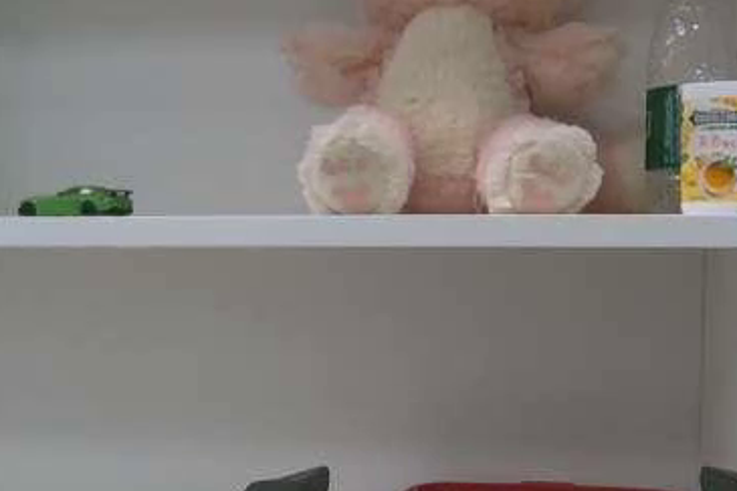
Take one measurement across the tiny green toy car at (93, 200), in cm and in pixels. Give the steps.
True size ≈ 7.6 cm
Opposite edges: (27, 200), (132, 200)
Size in the image = 132 − 27 = 105 px
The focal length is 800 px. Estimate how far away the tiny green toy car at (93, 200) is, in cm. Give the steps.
Distance from the camera = focal length × true size / size in the image = 800 × 7.6 / 105 = 57.9 cm
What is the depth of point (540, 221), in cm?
44.5
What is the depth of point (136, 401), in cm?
74.3
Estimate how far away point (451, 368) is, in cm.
70.5
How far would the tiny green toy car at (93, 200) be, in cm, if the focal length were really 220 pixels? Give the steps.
Distance from the camera = focal length × true size / size in the image = 220 × 7.6 / 105 = 15.9 cm
